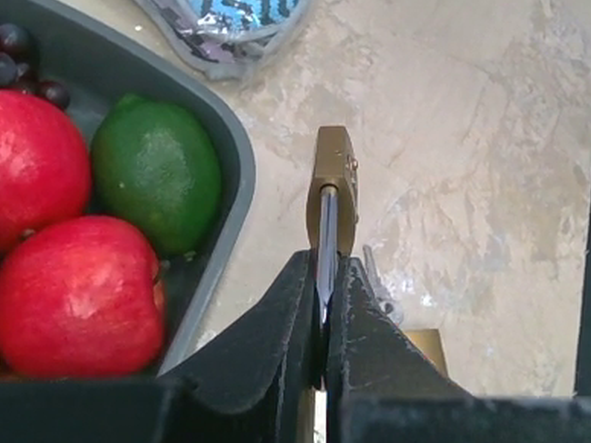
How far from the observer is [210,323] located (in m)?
0.35

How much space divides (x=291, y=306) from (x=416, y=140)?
35.9 centimetres

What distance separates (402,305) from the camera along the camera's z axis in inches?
15.41

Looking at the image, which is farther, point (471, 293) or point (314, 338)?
point (471, 293)

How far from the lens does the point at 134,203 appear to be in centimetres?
30.9

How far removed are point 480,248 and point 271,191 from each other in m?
0.16

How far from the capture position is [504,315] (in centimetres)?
41.1

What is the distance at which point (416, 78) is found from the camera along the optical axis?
46.9 cm

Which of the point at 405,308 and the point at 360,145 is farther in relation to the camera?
the point at 360,145

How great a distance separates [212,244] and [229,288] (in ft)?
0.16

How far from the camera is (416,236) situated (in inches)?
16.29

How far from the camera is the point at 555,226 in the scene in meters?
0.46

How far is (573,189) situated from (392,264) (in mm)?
192

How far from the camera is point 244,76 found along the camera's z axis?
1.309ft

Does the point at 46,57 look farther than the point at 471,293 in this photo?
No

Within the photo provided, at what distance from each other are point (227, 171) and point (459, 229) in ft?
0.60

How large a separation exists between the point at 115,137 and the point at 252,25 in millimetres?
120

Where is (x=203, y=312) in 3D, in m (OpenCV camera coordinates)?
(-0.043, 0.043, 0.290)

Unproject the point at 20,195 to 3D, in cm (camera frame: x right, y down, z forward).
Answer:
(-12.3, -1.2, 28.0)

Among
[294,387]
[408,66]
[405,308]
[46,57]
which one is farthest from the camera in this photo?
[408,66]

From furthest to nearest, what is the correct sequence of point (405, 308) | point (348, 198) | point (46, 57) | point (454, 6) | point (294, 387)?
point (454, 6) → point (405, 308) → point (46, 57) → point (348, 198) → point (294, 387)

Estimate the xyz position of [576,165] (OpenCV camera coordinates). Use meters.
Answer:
(0.242, -0.048, 0.488)

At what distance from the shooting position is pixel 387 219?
0.41m
